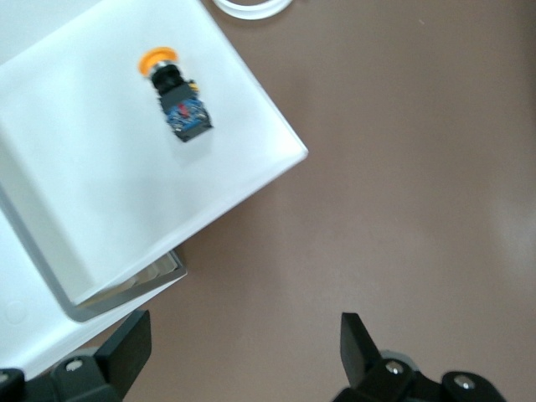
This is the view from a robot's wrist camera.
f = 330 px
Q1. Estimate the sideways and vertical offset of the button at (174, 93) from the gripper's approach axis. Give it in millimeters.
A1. 73 millimeters to the left, 142 millimeters up.

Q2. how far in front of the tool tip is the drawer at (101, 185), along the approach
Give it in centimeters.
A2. 15.7 centimeters.

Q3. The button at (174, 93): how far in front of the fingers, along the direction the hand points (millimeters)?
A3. 143 millimeters.

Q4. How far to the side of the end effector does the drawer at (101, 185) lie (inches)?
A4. 5.9 inches to the left.

